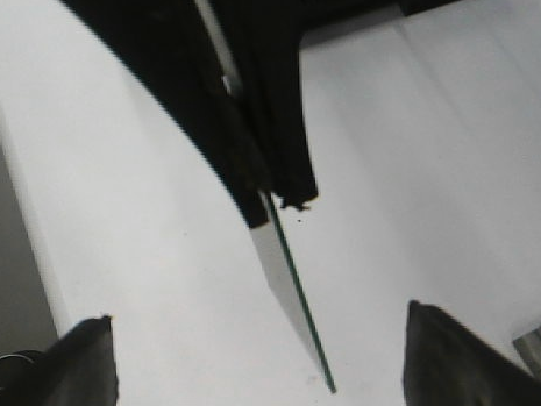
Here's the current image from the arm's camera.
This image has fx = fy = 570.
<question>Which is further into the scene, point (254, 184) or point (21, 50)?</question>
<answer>point (21, 50)</answer>
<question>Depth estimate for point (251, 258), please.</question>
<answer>~324 millimetres</answer>
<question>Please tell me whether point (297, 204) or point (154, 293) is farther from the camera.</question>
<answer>point (154, 293)</answer>
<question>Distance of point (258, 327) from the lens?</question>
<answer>~307 millimetres</answer>
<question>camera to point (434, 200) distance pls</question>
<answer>~349 millimetres</answer>
